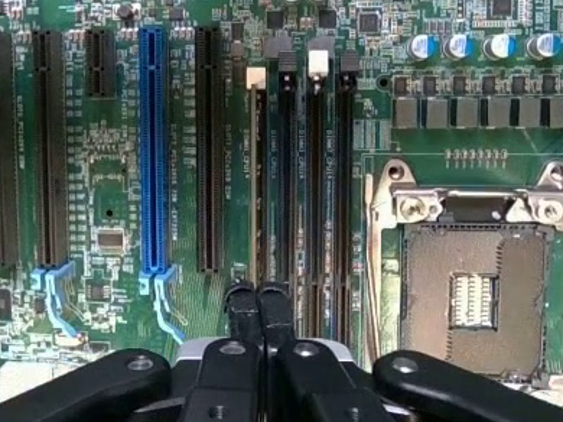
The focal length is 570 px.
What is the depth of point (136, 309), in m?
0.222
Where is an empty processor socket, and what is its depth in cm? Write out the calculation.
Position in the image: (474, 282)
Endpoints: (403, 296), (543, 303)
Apparent size = sqrt((543 - 403)**2 + (303 - 296)**2) = 140 px
Real size ~ 4.9 cm
Depth = focal length * real size / apparent size = 570 * 4.9 / 140 = 19.9 cm
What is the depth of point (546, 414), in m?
0.087
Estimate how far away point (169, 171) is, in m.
0.217
